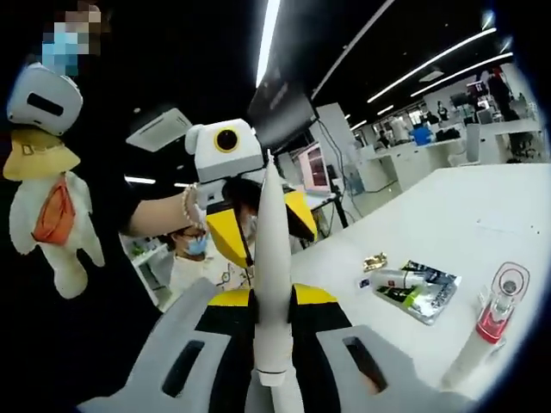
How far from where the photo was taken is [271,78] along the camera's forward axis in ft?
2.20

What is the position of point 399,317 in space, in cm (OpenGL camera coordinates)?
(21.3, -18.6, -20.8)

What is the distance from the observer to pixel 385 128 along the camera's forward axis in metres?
4.37

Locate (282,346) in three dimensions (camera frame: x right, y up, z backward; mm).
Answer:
(6, -90, -92)

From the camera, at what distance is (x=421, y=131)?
178.3cm

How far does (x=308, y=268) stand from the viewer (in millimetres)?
534

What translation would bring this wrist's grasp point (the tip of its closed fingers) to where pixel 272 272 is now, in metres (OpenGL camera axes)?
(-0.012, 0.022, 0.040)

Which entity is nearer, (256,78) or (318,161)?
(318,161)

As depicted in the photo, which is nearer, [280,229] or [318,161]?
[280,229]

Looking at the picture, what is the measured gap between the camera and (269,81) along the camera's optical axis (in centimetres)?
69.7

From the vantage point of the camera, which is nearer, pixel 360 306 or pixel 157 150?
pixel 360 306

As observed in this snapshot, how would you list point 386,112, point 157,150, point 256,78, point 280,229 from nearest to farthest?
point 280,229
point 256,78
point 157,150
point 386,112

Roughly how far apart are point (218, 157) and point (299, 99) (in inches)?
21.94

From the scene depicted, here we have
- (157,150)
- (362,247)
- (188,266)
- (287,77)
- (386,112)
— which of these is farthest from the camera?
(386,112)

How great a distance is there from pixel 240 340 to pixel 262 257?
0.04 meters

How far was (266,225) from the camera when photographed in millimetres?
89

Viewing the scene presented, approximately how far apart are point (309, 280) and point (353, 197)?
3831 millimetres

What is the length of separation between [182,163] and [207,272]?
14.682 ft

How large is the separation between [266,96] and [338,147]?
12.861 feet

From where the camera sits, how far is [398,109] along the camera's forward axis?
402.2 cm

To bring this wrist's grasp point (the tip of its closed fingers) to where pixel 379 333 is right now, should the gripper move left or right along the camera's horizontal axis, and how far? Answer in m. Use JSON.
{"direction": "right", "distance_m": 0.160}

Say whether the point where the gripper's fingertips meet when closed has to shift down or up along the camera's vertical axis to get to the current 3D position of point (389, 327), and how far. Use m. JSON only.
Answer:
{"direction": "down", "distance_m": 0.142}

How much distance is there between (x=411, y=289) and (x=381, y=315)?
7.6cm

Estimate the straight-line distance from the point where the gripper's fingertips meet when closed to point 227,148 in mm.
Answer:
145

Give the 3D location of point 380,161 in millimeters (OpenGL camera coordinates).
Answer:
(2292, 978, -3336)

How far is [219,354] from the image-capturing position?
4.6cm

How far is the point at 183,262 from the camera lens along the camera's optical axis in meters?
0.71
